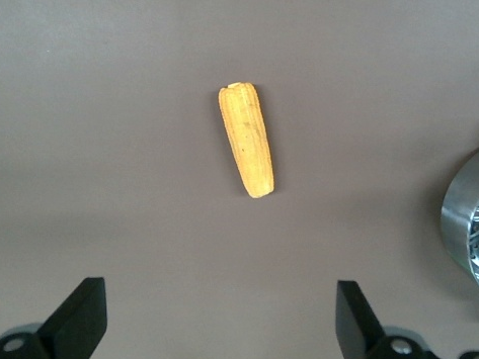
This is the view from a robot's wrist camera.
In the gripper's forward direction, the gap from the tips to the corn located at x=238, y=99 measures 34.6 centimetres.
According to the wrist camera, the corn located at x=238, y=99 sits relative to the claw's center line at 8.1 centimetres up.
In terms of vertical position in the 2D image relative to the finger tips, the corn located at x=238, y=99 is further up.
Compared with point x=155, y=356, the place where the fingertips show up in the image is higher.
